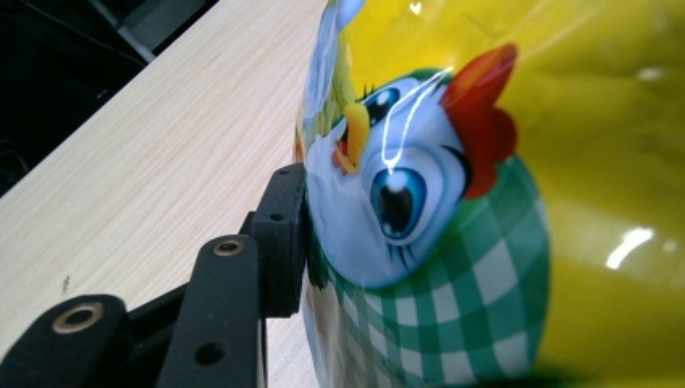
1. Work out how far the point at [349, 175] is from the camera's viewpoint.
The z-distance from the camera to the point at [349, 175] is 7.3 centimetres.
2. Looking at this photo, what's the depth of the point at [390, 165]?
The camera is separated from the point at [390, 165] by 6.2 centimetres.
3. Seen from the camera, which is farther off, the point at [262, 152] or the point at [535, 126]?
Of the point at [262, 152] and the point at [535, 126], the more remote from the camera is the point at [262, 152].
